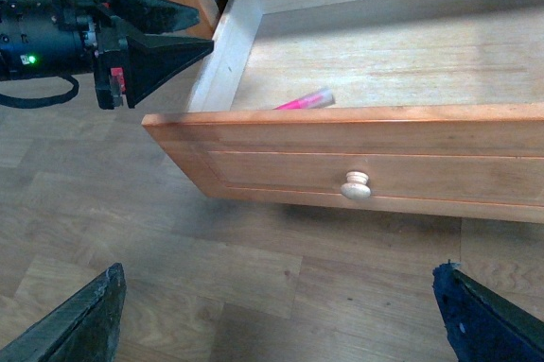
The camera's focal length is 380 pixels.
The round wooden knob is approximately 0.8 in in width.
